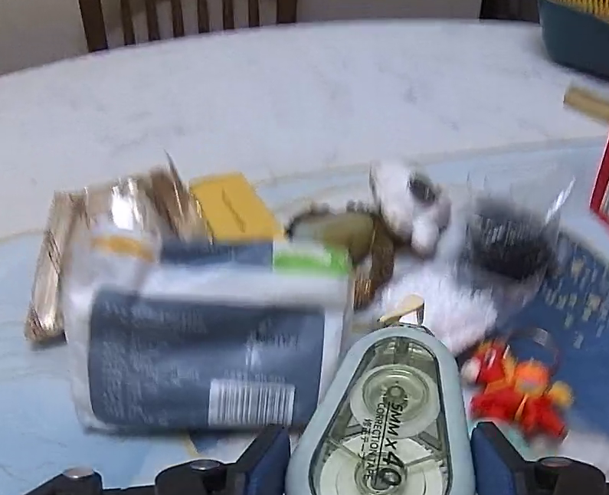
1. Locate a pale blue correction tape dispenser and estimate the distance from the camera (cm).
(381,463), 14 cm
2. Where in the image can you see a plush toy?
(408,198)
3. Which lies at the greater depth: the grey tissue pack @ (209,355) or the surface at (207,69)?
The surface at (207,69).
